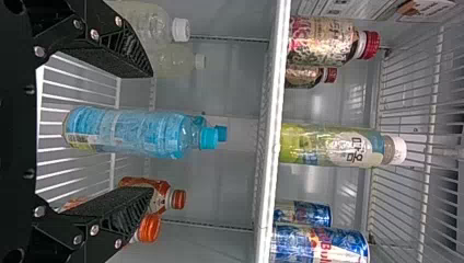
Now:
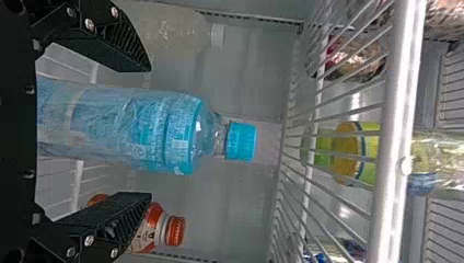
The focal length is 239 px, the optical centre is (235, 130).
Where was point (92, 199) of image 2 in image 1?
[122, 180]
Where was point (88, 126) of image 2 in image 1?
[123, 135]
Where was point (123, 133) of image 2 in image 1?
[142, 137]
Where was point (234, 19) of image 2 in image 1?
[216, 40]
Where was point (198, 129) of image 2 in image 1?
[184, 133]
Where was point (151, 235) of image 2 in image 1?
[162, 201]
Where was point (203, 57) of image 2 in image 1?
[195, 71]
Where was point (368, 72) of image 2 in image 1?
[309, 82]
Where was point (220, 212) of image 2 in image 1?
[214, 188]
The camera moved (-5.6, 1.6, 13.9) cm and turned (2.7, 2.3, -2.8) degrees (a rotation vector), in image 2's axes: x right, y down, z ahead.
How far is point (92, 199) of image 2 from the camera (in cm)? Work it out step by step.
In image 1: (122, 180)
Lens distortion: small
Without the rotation = (122, 180) rotated by (-2.7, -2.3, 2.8) degrees = (106, 187)
Shift in x = 106 − 92 = 14 px
Pixels from centre = 106 − 235 = -129 px
Depth = (focal length × move right − pixels from centre × move ahead) ÷ shift = (239 × (-5.6) − (-129) × 13.9) ÷ 14 = (-1338.4 − (-1793.1)) ÷ 14 = 454.7 ÷ 14 = 32.5 cm
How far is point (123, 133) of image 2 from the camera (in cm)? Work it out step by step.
In image 1: (142, 137)
Lens distortion: small
Without the rotation = (142, 137) rotated by (-2.7, -2.3, 2.8) degrees = (130, 144)
Shift in y = 144 − 133 = 11 px
Pixels from centre = 144 − 130 = 14 px
Depth = (focal length × move down − pixels from centre × move ahead) ÷ shift = (239 × 1.6 − 14 × 13.9) ÷ 11 = (382.4 − 194.6) ÷ 11 = 187.8 ÷ 11 = 17.1 cm
